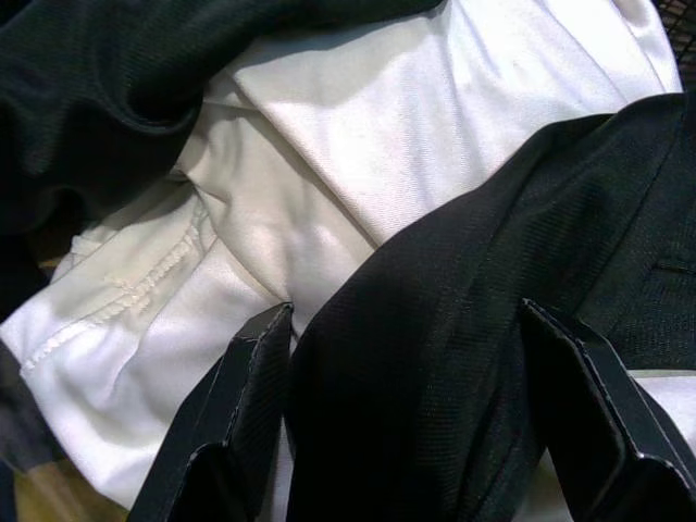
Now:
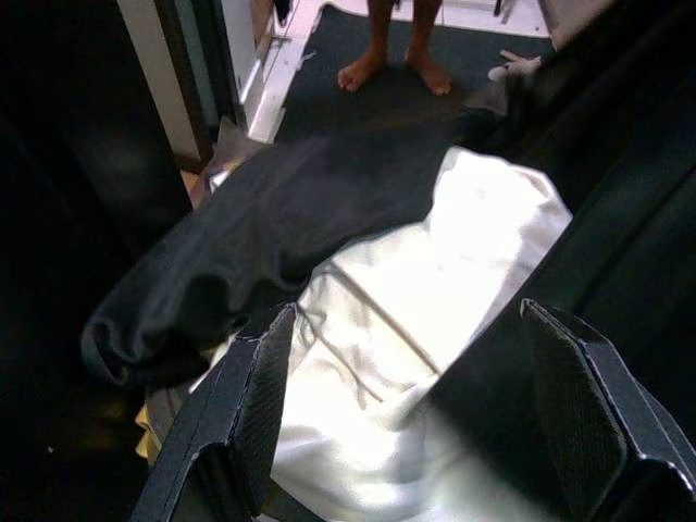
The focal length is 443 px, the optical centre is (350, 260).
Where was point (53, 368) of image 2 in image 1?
out of view
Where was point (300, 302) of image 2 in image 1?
[190, 171]
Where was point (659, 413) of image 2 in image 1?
on the gripper
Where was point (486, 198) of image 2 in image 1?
[550, 6]
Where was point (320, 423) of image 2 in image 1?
hidden
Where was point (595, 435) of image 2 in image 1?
on the gripper
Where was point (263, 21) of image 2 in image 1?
out of view
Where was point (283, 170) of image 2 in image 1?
out of view
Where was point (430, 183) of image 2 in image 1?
out of view
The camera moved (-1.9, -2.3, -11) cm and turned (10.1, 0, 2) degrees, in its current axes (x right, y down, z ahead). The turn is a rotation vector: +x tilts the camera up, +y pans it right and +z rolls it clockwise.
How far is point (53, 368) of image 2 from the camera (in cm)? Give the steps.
Match in image 1: out of view, so can't triangulate
Depth by eye: about 22.8 cm
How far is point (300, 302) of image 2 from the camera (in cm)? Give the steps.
Match in image 1: (190, 171)
Lens distortion: small
Without the rotation = (190, 171) rotated by (-10.1, 0, -2) degrees = (191, 256)
Shift in x = 191 - 300 = -109 px
Pixels from centre = 191 - 350 = -159 px
Depth = (focal length * move right - pixels from centre * move ahead) / shift = (443 * (-1.9) - (-159) * (-11)) / (-109) = (-841.7 - 1749) / (-109) = -2590.7 / (-109) = 23.8 cm
